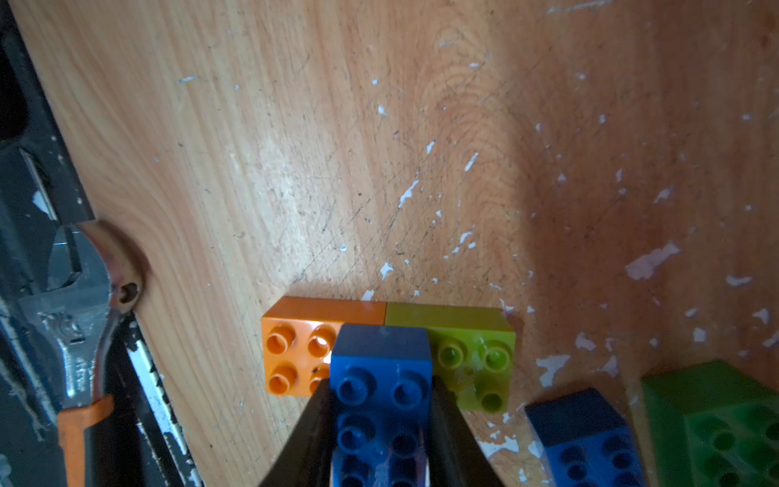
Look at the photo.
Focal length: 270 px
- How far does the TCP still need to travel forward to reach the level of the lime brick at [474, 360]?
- That'd be 1 centimetre.
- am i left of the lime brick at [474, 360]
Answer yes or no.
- Yes
